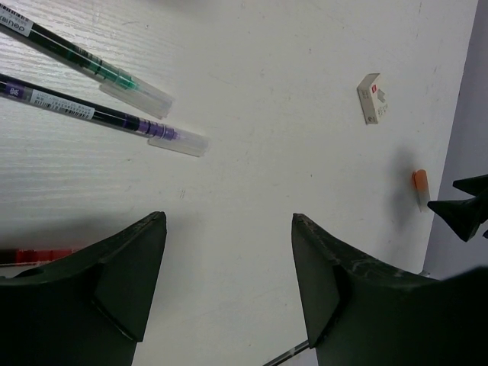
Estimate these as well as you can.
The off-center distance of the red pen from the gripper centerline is 11 centimetres left.
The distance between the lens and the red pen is 16 centimetres.
